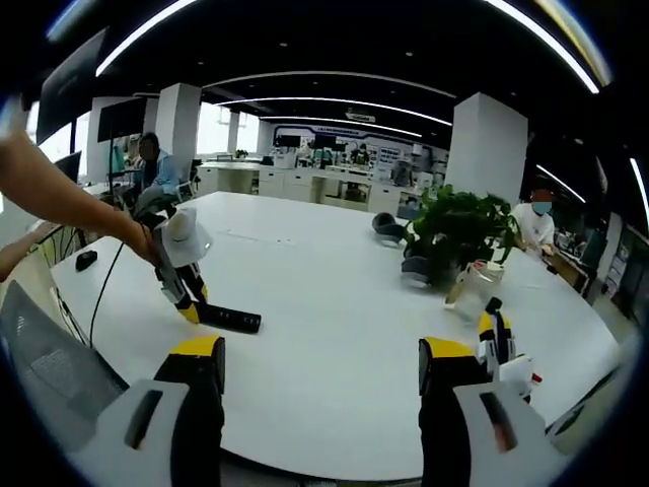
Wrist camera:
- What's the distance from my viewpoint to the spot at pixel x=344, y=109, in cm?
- 482.4 centimetres.
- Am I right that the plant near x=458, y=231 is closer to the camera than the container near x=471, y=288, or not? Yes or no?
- No
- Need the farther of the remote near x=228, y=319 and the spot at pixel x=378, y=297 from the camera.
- That would be the spot at pixel x=378, y=297.
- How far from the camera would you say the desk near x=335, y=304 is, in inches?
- 17.1 inches or so.
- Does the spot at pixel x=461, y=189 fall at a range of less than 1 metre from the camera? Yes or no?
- No
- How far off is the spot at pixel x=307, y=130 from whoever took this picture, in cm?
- Its depth is about 517.1 centimetres.
